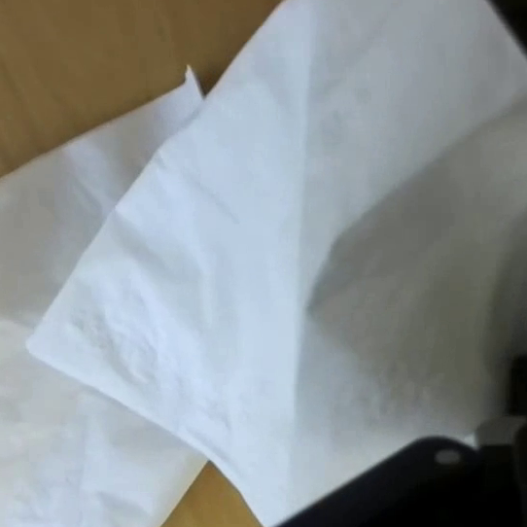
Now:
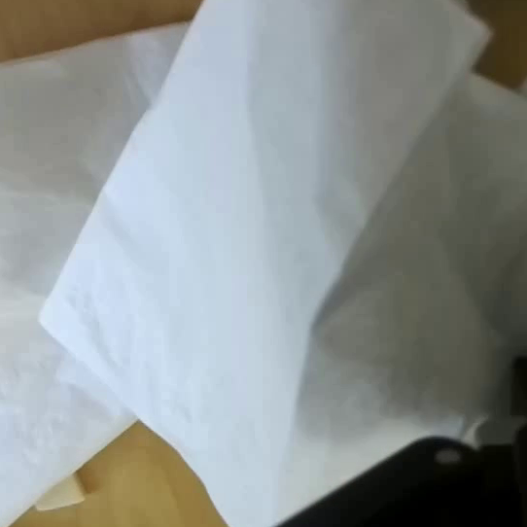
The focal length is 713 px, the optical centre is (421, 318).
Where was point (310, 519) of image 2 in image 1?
on the gripper
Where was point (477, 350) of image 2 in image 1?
moved
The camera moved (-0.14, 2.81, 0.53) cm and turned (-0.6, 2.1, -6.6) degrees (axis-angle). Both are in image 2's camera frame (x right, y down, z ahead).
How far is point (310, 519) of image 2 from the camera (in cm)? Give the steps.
Same point in image 1: it moves with the camera, so can't triangulate
Estimated depth ≈ 10.4 cm
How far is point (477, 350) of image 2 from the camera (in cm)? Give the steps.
Same point in image 1: it moved, so can't triangulate
Estimated depth ≈ 16.6 cm
